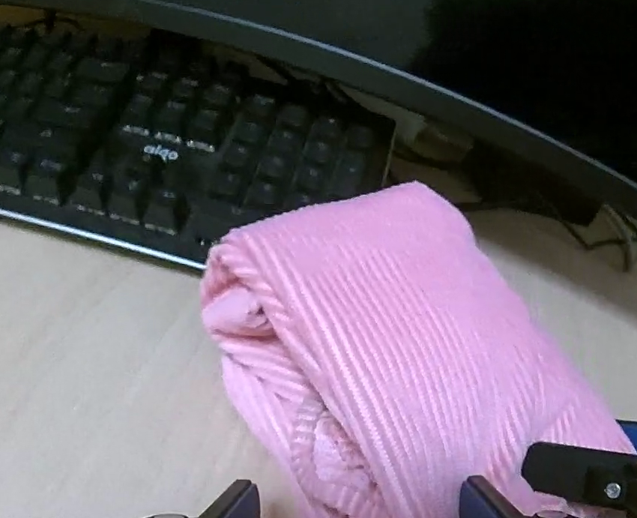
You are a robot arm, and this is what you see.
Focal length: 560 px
> Tell me the distance from the viewpoint to pixel (x=321, y=52).
It's roughly 26.7 centimeters from the lens.
> How far does pixel (x=139, y=116) lie from the point of view of this shot?
28.4 centimeters or so.
> how much further is pixel (x=97, y=138) than pixel (x=452, y=459) from the cam
13.5 centimeters.
> Can you tell if pixel (x=127, y=312) is closer to the camera than pixel (x=136, y=102)?
Yes.
> So is pixel (x=111, y=250) further from the camera than 60 centimeters, would you say?
No.
> From pixel (x=136, y=102), how far is pixel (x=139, y=116)?
Somewhere around 1.1 centimeters.
